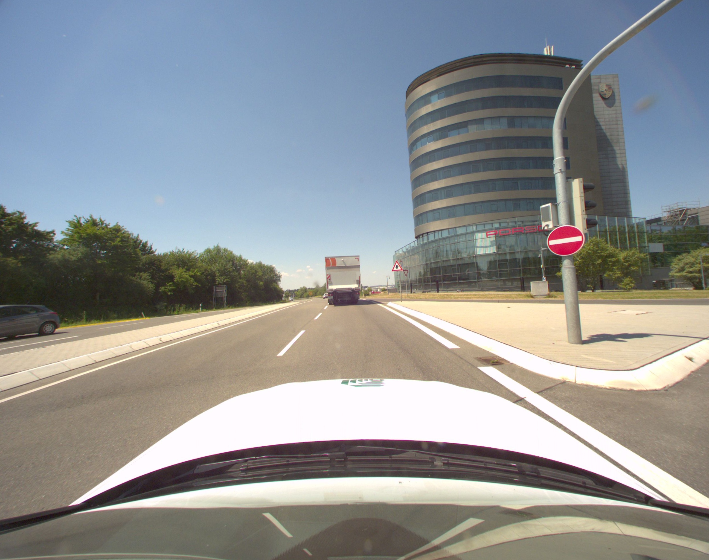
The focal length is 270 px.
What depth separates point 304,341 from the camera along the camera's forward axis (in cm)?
711

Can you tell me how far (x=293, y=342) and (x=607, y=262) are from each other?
34.7 meters

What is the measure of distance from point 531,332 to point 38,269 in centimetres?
3799

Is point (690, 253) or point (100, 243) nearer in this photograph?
point (100, 243)

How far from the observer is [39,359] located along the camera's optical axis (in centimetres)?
574

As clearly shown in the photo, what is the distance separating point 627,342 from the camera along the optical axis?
17.4ft

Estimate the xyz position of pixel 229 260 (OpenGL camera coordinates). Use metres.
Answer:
(-25.87, 3.59, -52.72)

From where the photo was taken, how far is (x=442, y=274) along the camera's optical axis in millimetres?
39085

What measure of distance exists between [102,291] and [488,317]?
40.2 meters

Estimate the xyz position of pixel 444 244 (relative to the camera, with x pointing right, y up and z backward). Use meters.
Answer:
(12.44, 4.86, -38.85)

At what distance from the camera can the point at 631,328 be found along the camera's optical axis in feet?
22.0

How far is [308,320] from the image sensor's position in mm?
11736

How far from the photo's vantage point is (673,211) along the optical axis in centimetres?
5219

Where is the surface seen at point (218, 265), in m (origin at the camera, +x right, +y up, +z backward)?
(-26.61, 2.43, -50.02)

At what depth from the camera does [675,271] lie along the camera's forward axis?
36.2 meters

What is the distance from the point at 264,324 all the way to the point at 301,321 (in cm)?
154

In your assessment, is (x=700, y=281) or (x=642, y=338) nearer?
(x=642, y=338)

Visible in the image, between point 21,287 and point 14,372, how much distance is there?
29.4 m

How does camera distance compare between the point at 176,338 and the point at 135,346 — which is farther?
the point at 176,338

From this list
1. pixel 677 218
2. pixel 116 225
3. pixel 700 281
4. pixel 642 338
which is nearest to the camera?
pixel 642 338

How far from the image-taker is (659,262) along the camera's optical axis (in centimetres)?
5523

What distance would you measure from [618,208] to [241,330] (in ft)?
225

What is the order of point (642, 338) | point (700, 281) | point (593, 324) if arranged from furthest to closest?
point (700, 281)
point (593, 324)
point (642, 338)
